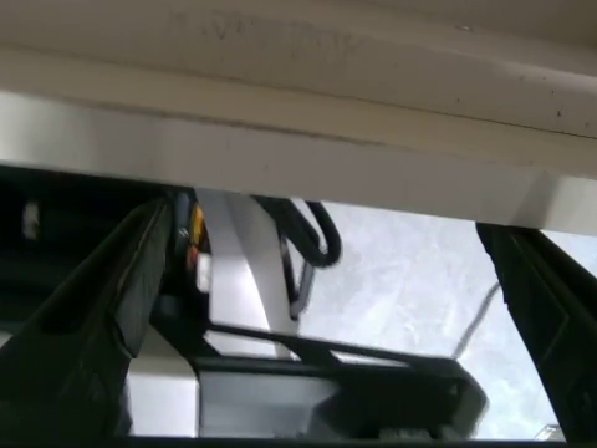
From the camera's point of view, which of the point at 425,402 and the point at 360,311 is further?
the point at 360,311

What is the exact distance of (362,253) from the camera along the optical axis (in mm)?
824

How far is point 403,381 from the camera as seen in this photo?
299 millimetres

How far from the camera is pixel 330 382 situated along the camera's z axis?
0.296 meters

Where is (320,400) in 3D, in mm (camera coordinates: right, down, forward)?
(16, 131, 302)

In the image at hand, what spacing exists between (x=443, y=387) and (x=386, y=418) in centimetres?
4.8

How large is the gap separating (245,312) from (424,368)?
25.6cm

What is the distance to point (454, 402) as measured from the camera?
0.303 metres

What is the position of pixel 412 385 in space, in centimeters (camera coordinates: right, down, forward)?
(8.3, 11.8, 29.9)

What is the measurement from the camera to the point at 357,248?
32.08 inches

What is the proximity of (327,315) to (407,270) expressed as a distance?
19.8cm

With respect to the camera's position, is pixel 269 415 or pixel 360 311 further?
pixel 360 311

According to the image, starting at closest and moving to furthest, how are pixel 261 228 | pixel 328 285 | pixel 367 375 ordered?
pixel 367 375 < pixel 261 228 < pixel 328 285

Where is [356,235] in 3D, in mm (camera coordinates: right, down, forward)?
(112, 22, 797)

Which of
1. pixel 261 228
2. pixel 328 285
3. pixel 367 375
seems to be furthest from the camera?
pixel 328 285

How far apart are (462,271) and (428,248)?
0.351 ft

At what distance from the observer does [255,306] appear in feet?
1.662

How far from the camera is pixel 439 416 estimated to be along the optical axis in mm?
302

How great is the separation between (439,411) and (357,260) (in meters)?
0.537

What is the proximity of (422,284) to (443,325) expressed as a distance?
0.442ft

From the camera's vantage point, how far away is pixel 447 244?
81.8 cm

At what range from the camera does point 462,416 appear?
304 millimetres
